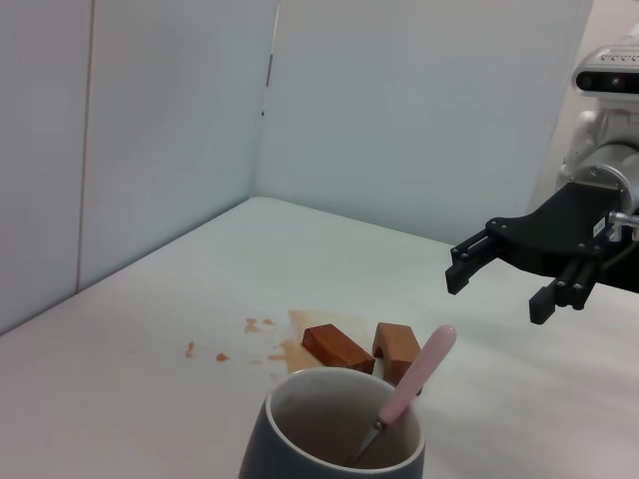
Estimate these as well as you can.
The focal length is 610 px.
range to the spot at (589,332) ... 64.1 cm
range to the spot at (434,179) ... 84.2 cm
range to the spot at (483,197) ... 83.7 cm
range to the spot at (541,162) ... 81.3 cm
